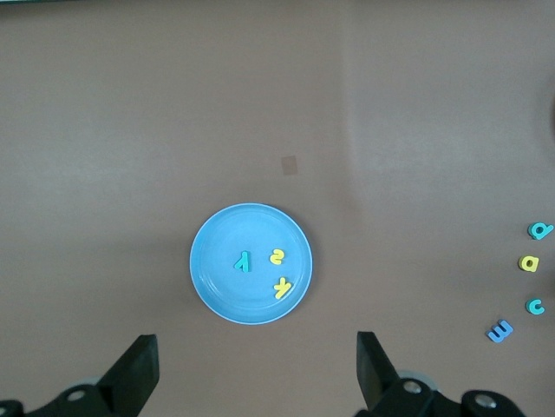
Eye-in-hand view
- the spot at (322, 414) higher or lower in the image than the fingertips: lower
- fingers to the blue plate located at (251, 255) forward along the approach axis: 39.1 cm
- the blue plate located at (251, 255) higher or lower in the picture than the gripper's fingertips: higher
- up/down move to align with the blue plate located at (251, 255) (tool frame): down: 4.4 cm
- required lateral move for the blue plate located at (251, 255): left
